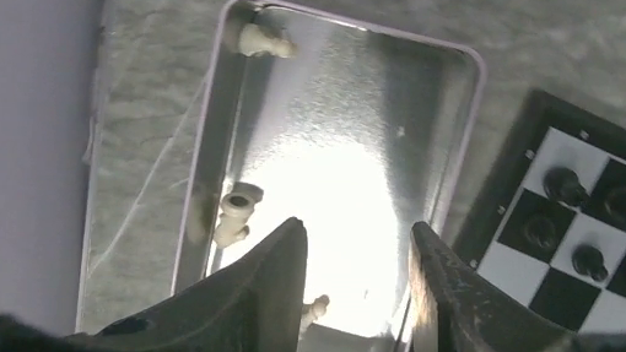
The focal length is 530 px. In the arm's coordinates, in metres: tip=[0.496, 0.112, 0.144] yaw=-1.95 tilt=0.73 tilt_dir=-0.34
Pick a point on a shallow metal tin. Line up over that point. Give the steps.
Shallow metal tin: at (335, 124)
Spot straight below the gripper: (377, 157)
Offset right in the image ≈ -0.023 m
Offset up in the image ≈ 0.018 m
Image right, in the arm's axes = (cos(yaw), sin(yaw)) = (cos(-1.95), sin(-1.95)) = (-0.370, -0.929)
Image up, in the arm's axes = (-sin(yaw), cos(yaw)) = (0.929, -0.370)
Move = offset right × image right + offset up × image up = -0.023 × (-0.370, -0.929) + 0.018 × (0.929, -0.370) = (0.025, 0.015) m
Goal = tip + move = (0.496, 0.112) + (0.025, 0.015) = (0.521, 0.127) m
Length of the move = √(0.025² + 0.015²) = 0.029 m
Lined up already (within 0.02 m)? 0.029 ≥ 0.02, so no
